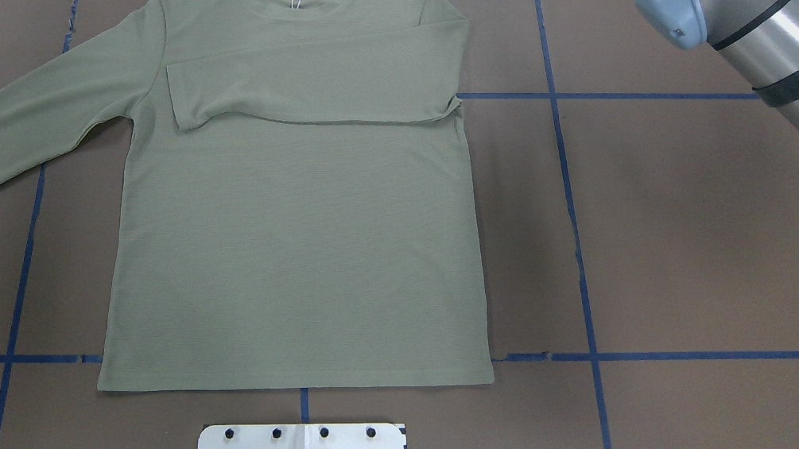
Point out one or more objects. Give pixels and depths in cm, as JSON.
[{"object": "green long-sleeve shirt", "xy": [292, 195], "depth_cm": 83.4}, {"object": "white pedestal base", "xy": [211, 436], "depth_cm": 70.9}]
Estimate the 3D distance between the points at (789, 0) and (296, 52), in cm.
63.1
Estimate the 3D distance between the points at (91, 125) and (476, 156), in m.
0.598
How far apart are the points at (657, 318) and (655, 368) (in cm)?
6.9
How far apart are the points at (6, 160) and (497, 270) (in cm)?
75.2
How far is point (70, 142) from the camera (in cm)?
85.7
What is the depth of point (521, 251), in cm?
81.4
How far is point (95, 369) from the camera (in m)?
0.746
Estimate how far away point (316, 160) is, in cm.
85.3
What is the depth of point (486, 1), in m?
0.972
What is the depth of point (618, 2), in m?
0.975
